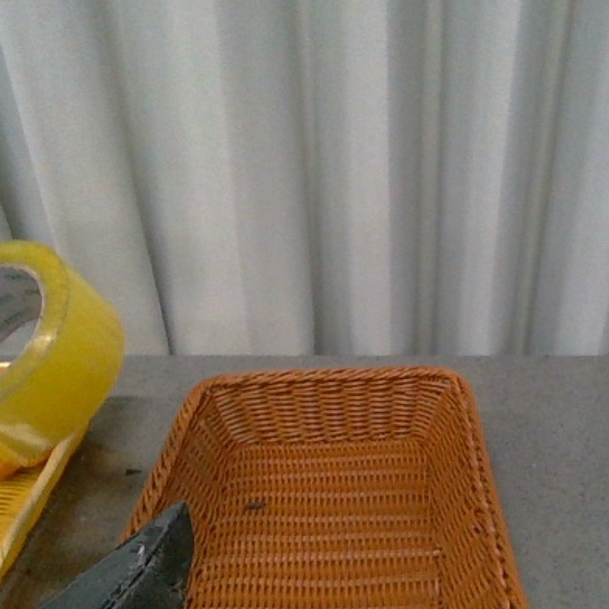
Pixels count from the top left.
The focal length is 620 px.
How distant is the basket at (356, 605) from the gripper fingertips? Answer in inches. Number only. 13.0
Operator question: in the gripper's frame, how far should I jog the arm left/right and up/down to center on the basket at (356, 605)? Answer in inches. left 1.1, down 10.3
